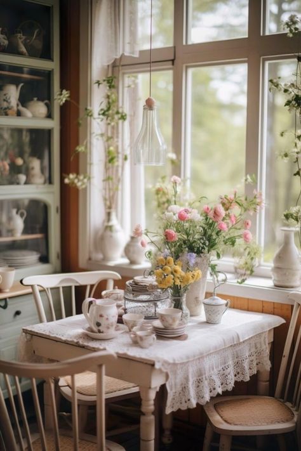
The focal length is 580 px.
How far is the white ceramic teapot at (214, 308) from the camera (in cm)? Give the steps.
Edges: (215, 296), (215, 324)
Actual size ≈ 12.9 cm
Size in pixels = 324 − 296 = 28 px
Distance from the camera = focal length × actual size / size in pixels = 580 × 12.9 / 28 = 267.2 cm
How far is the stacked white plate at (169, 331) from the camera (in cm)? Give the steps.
Edges: (152, 325), (186, 330)
Actual size ≈ 14.1 cm
Size in pixels = √((186 − 152)² + (330 − 325)²) = 34 px
Distance from the camera = focal length × actual size / size in pixels = 580 × 14.1 / 34 = 240.5 cm
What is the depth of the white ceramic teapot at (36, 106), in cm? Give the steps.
Edges: (25, 105), (49, 105)
Actual size ≈ 14.8 cm
Size in pixels = 49 − 25 = 24 px
Distance from the camera = focal length × actual size / size in pixels = 580 × 14.8 / 24 = 357.7 cm
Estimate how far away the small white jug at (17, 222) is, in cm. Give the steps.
Edges: (20, 209), (15, 237)
Actual size ≈ 17.3 cm
Size in pixels = √((20 − 15)² + (237 − 209)²) = 28 px
Distance from the camera = focal length × actual size / size in pixels = 580 × 17.3 / 28 = 358.4 cm
